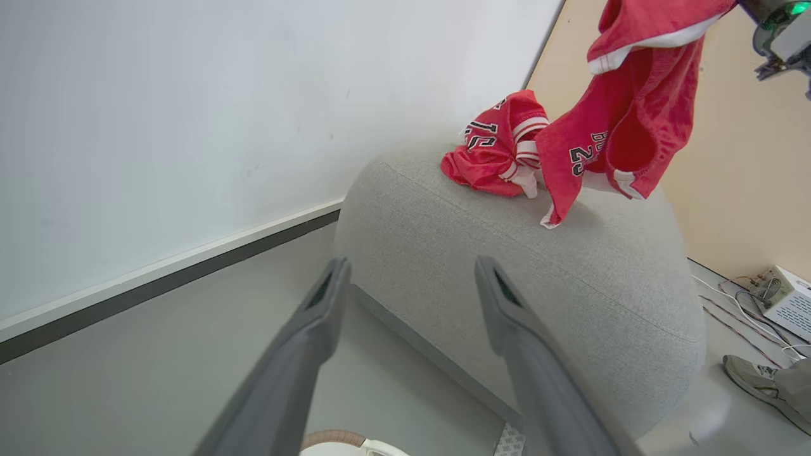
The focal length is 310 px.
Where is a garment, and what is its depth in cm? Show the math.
Pixel: (491, 163)
Edge pixels: (486, 191), (501, 101)
Size in the image = √((501 − 486)² + (191 − 101)²) = 91 px
Physical size ≈ 11.9 cm
Distance = focal length × physical size / size in the image = 310 × 11.9 / 91 = 40.5 cm
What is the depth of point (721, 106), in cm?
118.8
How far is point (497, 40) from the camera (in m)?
1.08
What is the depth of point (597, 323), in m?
0.37
